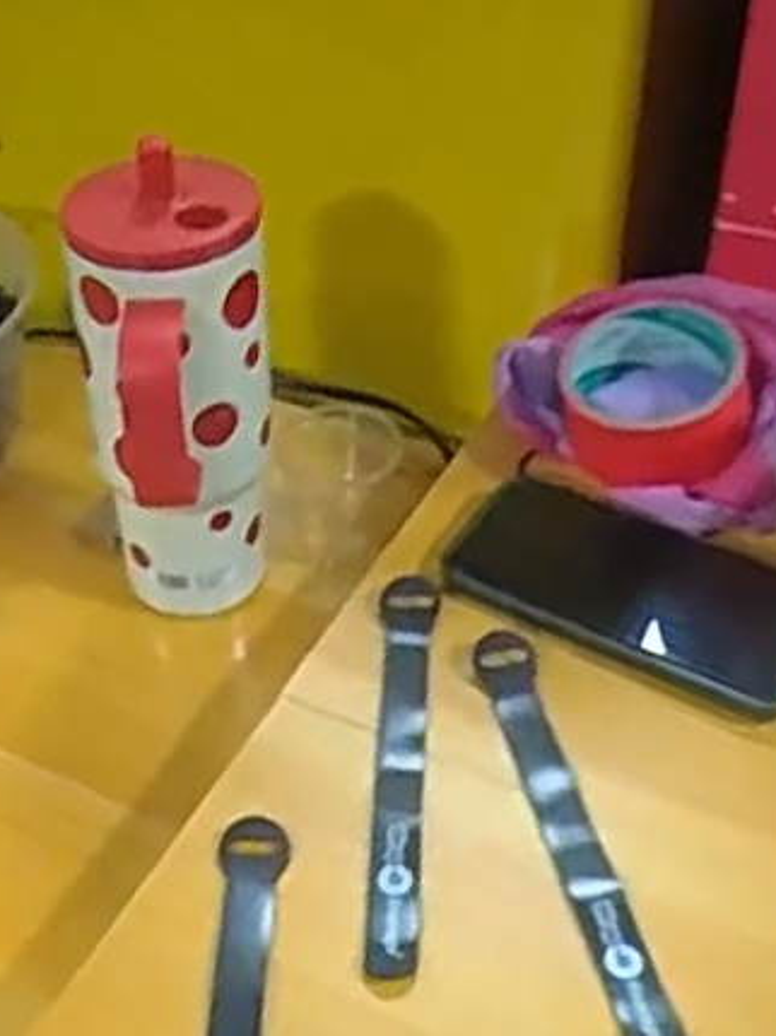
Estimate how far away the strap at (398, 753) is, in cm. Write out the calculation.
Edges: (410, 575), (392, 982)
Actual size ~ 16.6 cm
Size in pixels = sqrt((410 - 392)**2 + (982 - 575)**2) = 407 px
Focal length ~ 1420 px
Distance = focal length * actual size / size in pixels = 1420 * 16.6 / 407 = 57.9 cm
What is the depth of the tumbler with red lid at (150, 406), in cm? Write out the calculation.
Edges: (156, 137), (178, 616)
Actual size ~ 21.8 cm
Size in pixels = sqrt((178 - 156)**2 + (616 - 137)**2) = 480 px
Distance = focal length * actual size / size in pixels = 1420 * 21.8 / 480 = 64.5 cm
